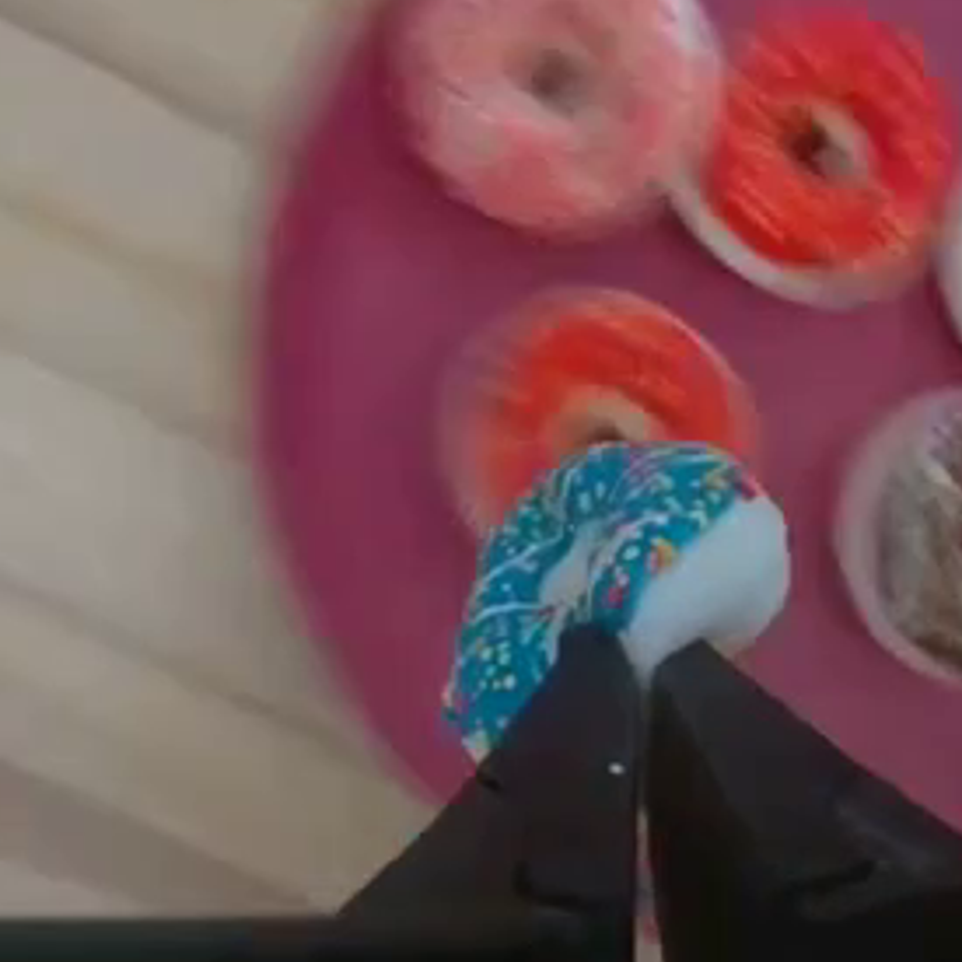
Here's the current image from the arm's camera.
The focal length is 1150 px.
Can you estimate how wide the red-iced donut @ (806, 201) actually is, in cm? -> 4.0
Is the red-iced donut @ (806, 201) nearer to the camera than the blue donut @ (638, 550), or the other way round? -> blue donut
